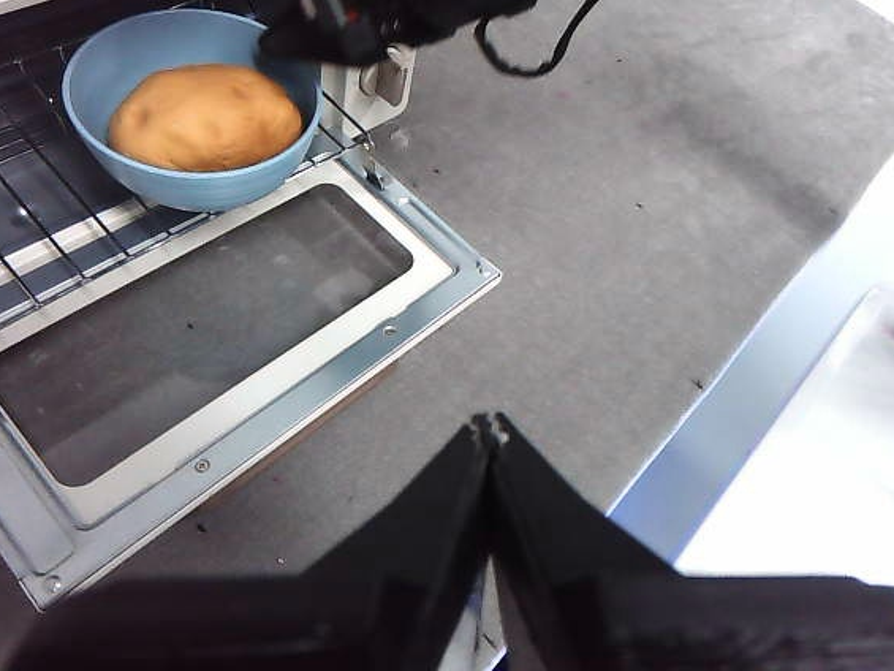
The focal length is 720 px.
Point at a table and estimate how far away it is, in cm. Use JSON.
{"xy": [651, 181], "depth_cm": 60.8}
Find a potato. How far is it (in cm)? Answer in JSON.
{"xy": [204, 119], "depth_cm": 37.2}
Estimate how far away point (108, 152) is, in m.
0.34
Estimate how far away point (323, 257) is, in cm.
48.9
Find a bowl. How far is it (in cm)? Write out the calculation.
Pixel: (209, 192)
Opposite edges: (95, 34), (288, 175)
Apparent size = √((288 − 95)² + (175 − 34)²) = 239 px
Real size ≈ 12.3 cm
Distance from the camera = focal length × real size / apparent size = 720 × 12.3 / 239 = 37.1 cm
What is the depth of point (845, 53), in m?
0.80
